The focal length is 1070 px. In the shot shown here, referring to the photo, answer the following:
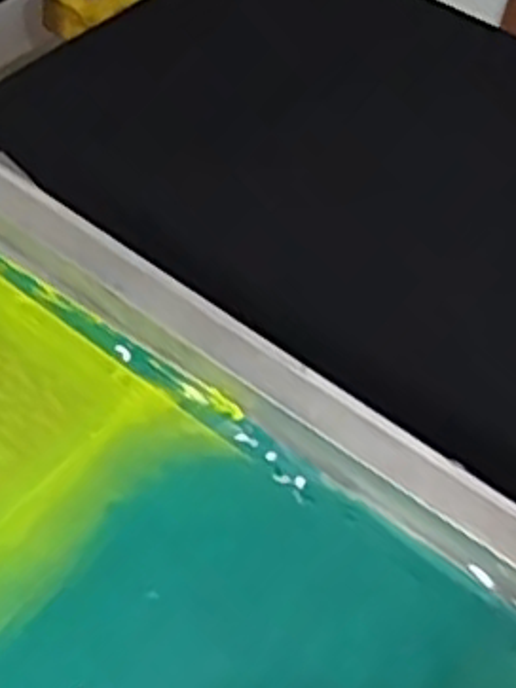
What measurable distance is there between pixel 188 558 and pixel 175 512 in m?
0.027

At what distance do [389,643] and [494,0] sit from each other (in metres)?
0.891

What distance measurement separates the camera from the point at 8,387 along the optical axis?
640 millimetres

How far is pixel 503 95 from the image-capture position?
895 millimetres

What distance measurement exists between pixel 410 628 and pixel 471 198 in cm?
43.9

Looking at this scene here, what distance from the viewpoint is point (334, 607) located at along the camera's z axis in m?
0.577

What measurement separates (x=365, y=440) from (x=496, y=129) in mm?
391

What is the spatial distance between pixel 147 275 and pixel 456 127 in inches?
14.06

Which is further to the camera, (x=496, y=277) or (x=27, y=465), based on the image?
(x=496, y=277)

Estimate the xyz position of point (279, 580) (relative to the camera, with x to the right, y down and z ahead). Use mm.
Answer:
(11, 126, 582)

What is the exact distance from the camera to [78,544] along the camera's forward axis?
1.913 ft

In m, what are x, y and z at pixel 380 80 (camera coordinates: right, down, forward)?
(0.105, -0.227, 0.907)

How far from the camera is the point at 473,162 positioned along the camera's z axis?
0.898 m

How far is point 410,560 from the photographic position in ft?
1.963

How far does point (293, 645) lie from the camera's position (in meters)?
0.566

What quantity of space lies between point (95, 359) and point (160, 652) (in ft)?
0.609

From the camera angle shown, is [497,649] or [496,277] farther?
[496,277]

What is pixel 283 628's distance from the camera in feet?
1.868

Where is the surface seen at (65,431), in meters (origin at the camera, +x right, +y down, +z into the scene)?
(-0.113, 0.051, 0.624)

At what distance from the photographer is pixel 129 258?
685 millimetres
